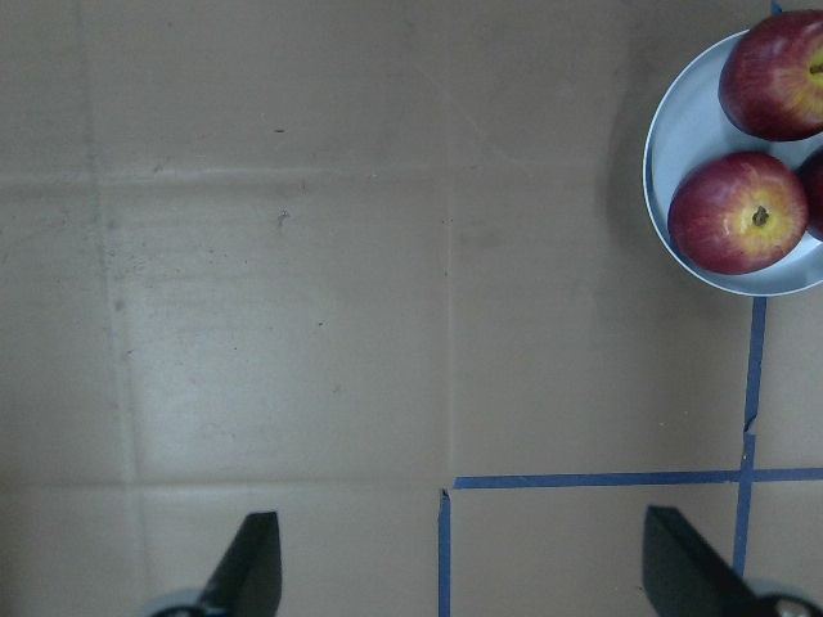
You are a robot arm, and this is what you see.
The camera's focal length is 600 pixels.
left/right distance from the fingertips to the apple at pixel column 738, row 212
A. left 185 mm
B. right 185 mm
B
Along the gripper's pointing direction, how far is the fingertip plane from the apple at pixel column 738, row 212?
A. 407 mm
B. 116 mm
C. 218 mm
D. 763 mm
C
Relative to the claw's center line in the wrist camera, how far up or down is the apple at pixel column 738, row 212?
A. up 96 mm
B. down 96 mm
A
